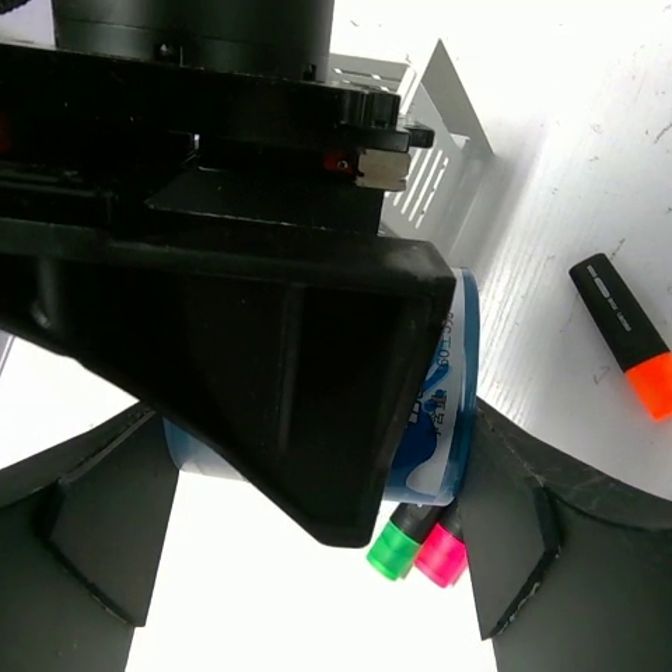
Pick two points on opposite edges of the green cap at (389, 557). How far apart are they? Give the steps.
Actual span ≈ 3.1 cm
Endpoints: (379, 572), (407, 535)
Apparent span = √((407 - 379)² + (572 - 535)²) = 46 px
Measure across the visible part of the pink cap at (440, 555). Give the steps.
Actual span ≈ 2.8 cm
Endpoints: (425, 543), (461, 572)
Apparent span = √((461 - 425)² + (572 - 543)²) = 46 px
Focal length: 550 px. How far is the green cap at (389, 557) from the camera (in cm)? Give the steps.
Depth = focal length × actual span / apparent span = 550 × 3.1 / 46 = 37.1 cm
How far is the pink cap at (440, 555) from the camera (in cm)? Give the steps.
Depth = focal length × actual span / apparent span = 550 × 2.8 / 46 = 33.5 cm
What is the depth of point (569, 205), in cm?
36.3
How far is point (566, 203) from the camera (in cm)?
36.5
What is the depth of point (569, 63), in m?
0.381
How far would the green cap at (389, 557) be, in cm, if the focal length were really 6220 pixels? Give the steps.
Depth = focal length × actual span / apparent span = 6220 × 3.1 / 46 = 419.2 cm
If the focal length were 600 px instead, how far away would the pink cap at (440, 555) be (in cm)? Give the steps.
Depth = focal length × actual span / apparent span = 600 × 2.8 / 46 = 36.5 cm
